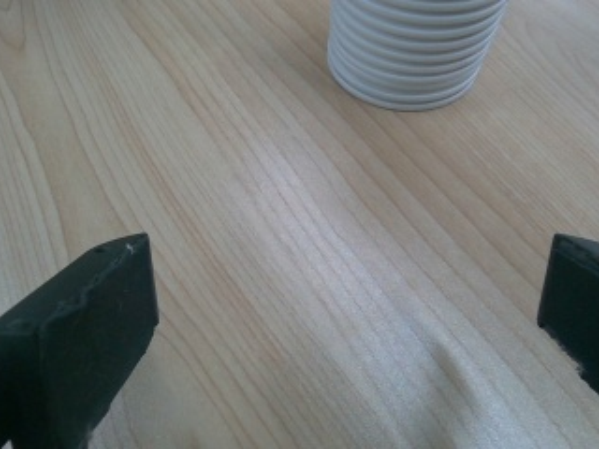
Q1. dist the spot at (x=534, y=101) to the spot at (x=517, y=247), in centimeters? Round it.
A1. 8 centimeters.

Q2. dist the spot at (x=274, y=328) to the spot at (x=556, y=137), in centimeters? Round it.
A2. 14 centimeters.

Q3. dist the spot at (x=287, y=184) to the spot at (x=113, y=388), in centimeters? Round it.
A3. 10 centimeters.

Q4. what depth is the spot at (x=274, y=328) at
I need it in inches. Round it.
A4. 5 inches.

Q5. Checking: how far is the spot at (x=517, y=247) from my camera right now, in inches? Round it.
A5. 6 inches.

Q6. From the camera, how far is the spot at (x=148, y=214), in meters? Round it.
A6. 0.16 meters.

